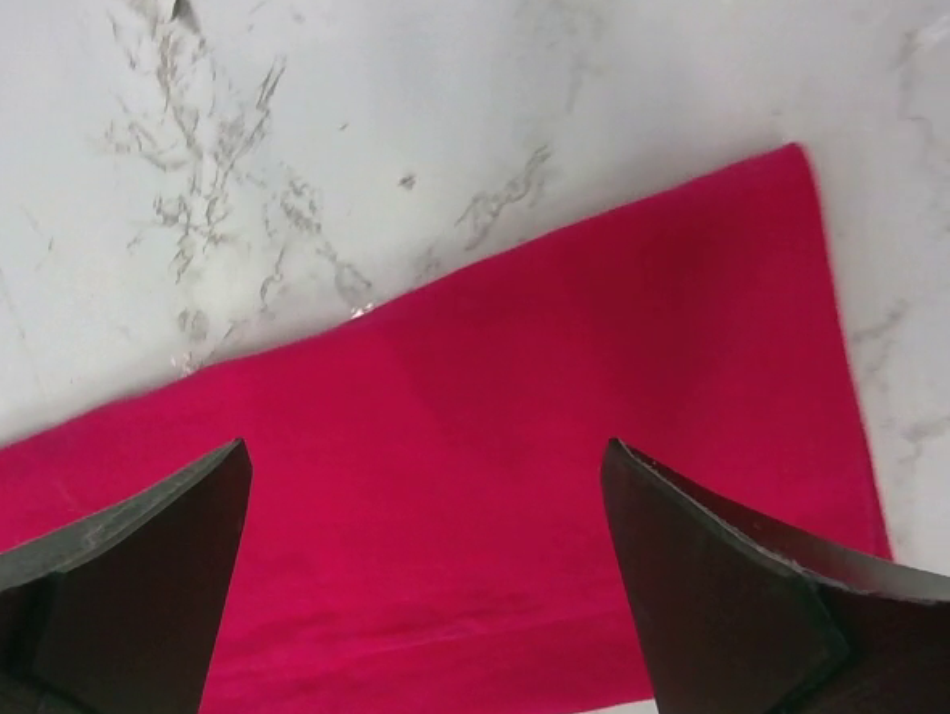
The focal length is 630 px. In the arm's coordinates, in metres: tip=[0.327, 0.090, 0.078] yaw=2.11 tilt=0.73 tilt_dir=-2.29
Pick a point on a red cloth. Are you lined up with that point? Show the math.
Red cloth: pixel (425, 587)
Where the gripper would land, going straight down: (474, 402)
Offset right in the picture: about -0.018 m
Offset up in the picture: about -0.071 m
Picture right, in the arm's axes = (cos(yaw), sin(yaw)) = (cos(2.11), sin(2.11)) = (-0.513, 0.858)
Picture up, in the arm's axes = (-sin(yaw), cos(yaw)) = (-0.858, -0.513)
Move = offset right * picture right + offset up * picture up = -0.018 * (-0.513, 0.858) + (-0.071) * (-0.858, -0.513) = (0.070, 0.021) m
Goal = tip + move = (0.327, 0.090) + (0.070, 0.021) = (0.397, 0.111) m
Distance to move = sqrt(0.070^2 + 0.021^2) = 0.073 m
Lined up (within 0.02 m)? 0.073 >= 0.02, so no
